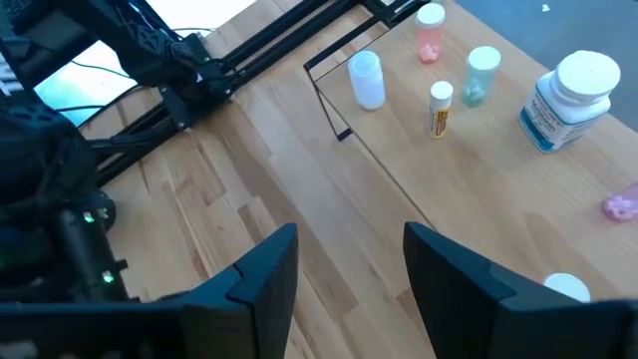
(1) If a robot that mixes up left and right were told to grab the one on the left in this view, which of the white cap at x=431, y=15 or the white-capped bottle at x=568, y=103 would it grab?
a) the white-capped bottle
b) the white cap
Solution: a
(2) If paint floods the photo upward from the bottom, does the white cap at x=431, y=15 stay clear of it longer than the white-capped bottle at x=568, y=103?
a) no
b) yes
Solution: b
(3) On a slide of this picture viewed from its printed side, which way from the white cap at x=431, y=15 is the white-capped bottle at x=568, y=103, left or right?
a) right
b) left
Solution: a
(4) Which way should I slide the crop box to centre the small bottle at x=483, y=59, left or right?
a) right
b) left
Solution: a
